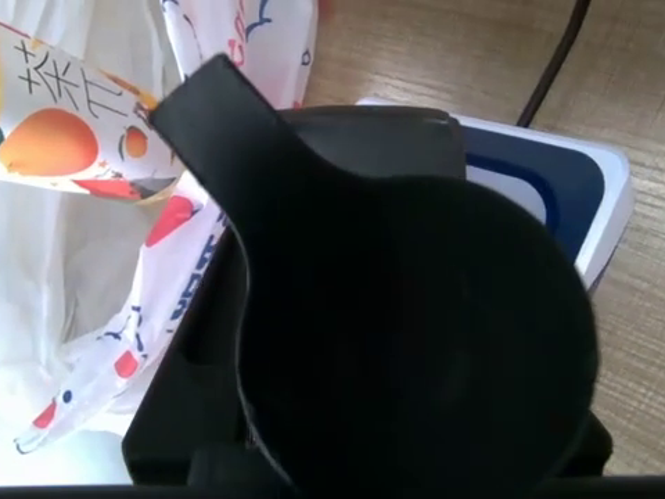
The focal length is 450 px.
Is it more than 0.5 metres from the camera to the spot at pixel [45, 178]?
No
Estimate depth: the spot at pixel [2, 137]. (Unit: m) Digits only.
0.179
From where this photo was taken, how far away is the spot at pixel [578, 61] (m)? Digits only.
0.199
